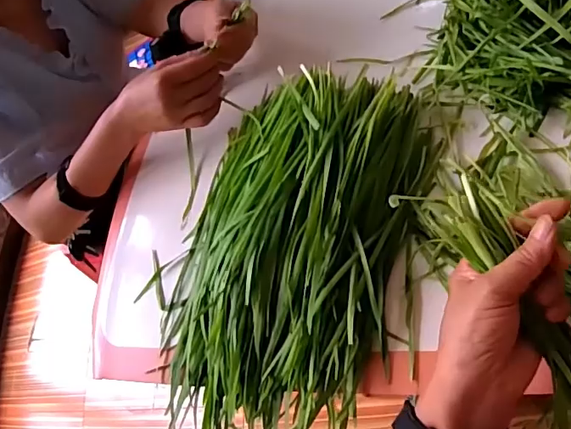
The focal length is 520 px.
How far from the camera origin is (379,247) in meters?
0.414

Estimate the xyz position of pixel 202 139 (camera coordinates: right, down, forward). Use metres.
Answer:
(-0.101, -0.088, 0.605)

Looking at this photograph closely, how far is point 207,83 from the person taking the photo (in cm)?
54.6

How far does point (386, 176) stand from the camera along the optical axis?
0.442 metres

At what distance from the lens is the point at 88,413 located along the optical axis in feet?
4.822

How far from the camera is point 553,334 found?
11.53 inches

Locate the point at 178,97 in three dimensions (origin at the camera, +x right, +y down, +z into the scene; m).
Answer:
(-0.117, -0.122, 0.531)

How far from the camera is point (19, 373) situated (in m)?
1.714

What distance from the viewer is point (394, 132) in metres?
0.457

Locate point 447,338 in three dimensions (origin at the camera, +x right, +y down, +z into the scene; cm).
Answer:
(9.5, 7.3, 29.0)

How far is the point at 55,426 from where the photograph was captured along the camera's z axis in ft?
4.968

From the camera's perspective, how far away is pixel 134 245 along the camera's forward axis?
0.579 m
